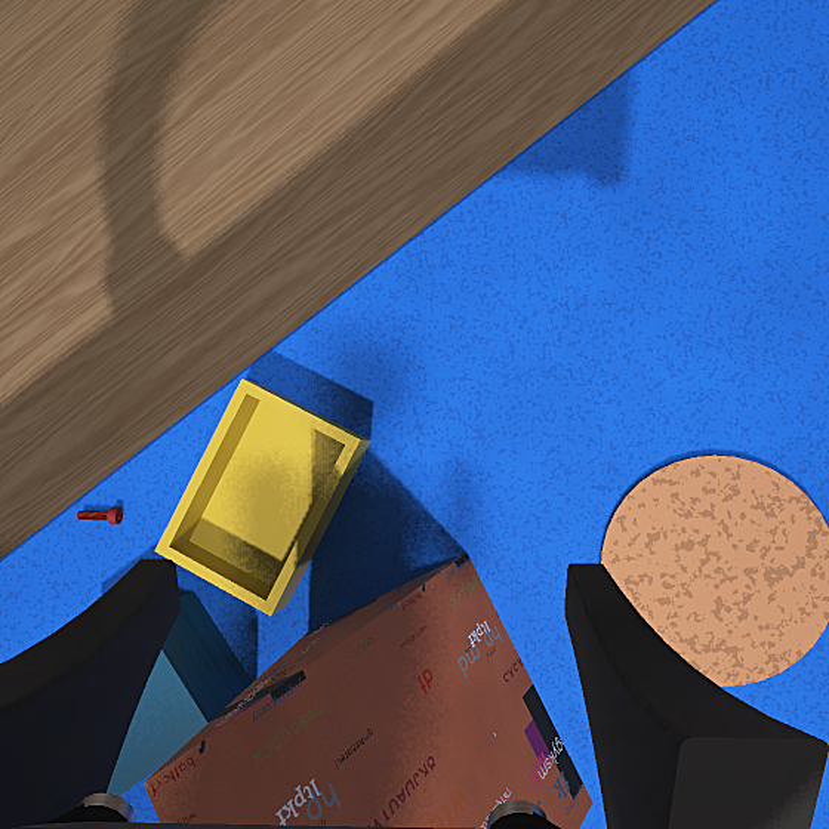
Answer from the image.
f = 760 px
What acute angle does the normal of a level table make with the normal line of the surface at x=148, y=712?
0 degrees
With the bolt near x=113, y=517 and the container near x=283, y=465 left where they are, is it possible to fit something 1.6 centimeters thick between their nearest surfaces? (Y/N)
Y
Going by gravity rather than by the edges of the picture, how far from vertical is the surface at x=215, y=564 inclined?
2 degrees
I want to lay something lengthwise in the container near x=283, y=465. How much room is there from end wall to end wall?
6.9 centimeters
